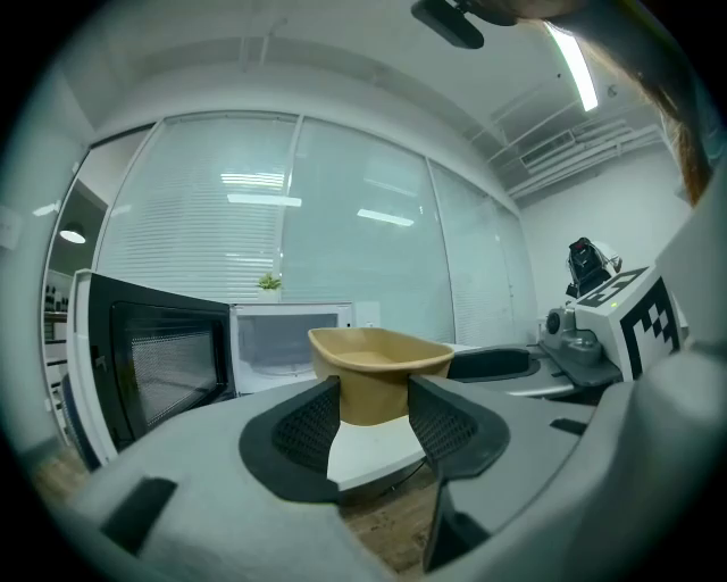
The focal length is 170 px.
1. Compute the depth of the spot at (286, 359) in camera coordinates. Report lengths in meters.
0.616 m.
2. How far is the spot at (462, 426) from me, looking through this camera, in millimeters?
51 mm.
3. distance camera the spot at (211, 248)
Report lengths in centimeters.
59.0 cm.
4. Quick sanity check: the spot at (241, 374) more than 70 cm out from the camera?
Nope.
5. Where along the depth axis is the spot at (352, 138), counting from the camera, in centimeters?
98.6 cm.
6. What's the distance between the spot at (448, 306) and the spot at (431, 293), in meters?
0.178 m.
